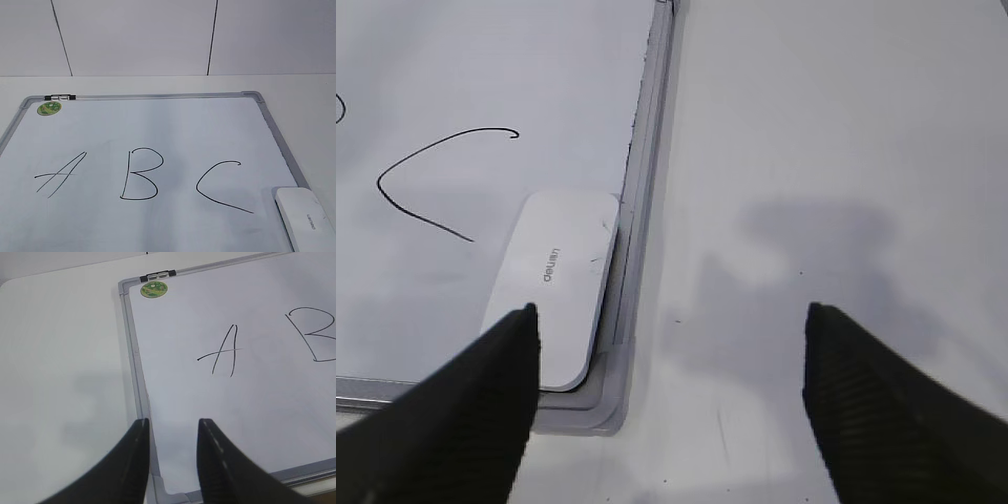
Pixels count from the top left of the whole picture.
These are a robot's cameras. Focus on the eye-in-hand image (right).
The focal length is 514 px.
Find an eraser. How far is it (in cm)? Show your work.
Position in the image: (555, 287)
Edge pixels: (497, 275), (601, 297)
Size in pixels = sqrt((601 - 497)**2 + (297 - 275)**2) = 106 px
Physical size ~ 6.4 cm
Depth = focal length * physical size / size in pixels = 514 * 6.4 / 106 = 31.0 cm
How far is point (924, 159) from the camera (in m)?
0.399
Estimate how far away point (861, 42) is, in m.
0.482
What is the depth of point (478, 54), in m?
0.470
